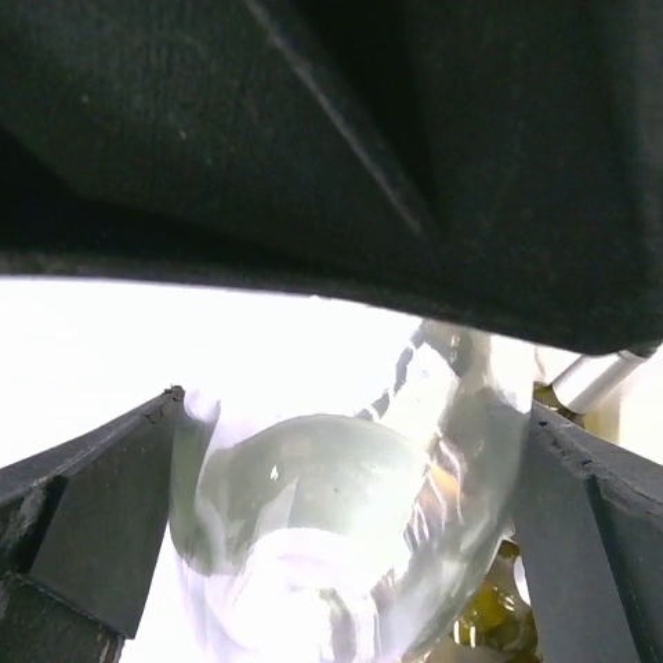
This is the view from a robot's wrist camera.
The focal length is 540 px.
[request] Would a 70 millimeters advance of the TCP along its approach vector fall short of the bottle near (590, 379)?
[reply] yes
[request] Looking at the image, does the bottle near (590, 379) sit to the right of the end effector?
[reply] yes
